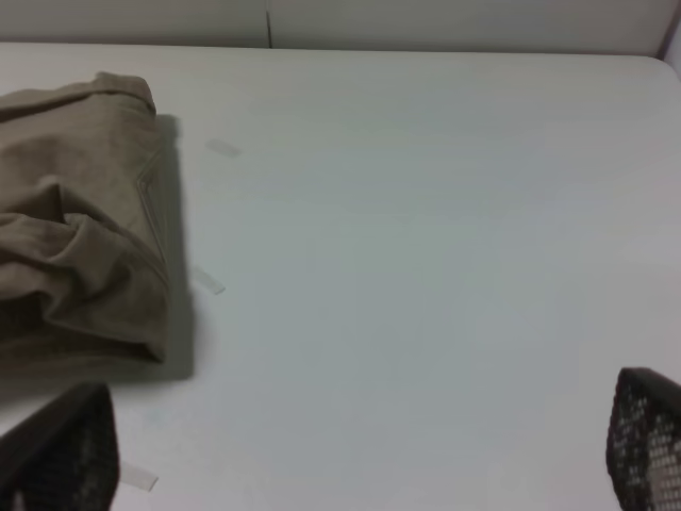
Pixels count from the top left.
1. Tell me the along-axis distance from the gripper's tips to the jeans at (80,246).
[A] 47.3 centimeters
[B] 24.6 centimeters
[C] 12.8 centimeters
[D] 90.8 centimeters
[B]
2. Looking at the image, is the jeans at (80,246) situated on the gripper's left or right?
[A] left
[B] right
[A]
